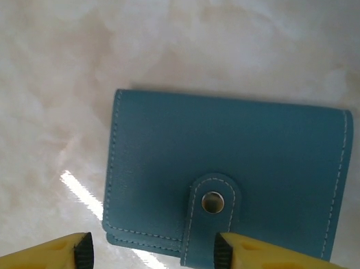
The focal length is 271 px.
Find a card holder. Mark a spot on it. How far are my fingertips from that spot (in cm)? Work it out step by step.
Where the fingertips would meet: pixel (154, 245), depth ≈ 9.3 cm
Card holder: pixel (234, 148), depth ≈ 12.0 cm
Ahead = object depth - fingertip depth = 12.0 - 9.3 = 2.7 cm
Right of the fingertips ≈ 3.6 cm
Down from the fingertips ≈ -3.3 cm
Distance = √(ahead² + right² + down²) = √(2.7² + 3.6² + (-3.3)²) = 5.6 cm
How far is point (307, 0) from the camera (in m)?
0.127
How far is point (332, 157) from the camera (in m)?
0.114
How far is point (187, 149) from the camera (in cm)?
12.5
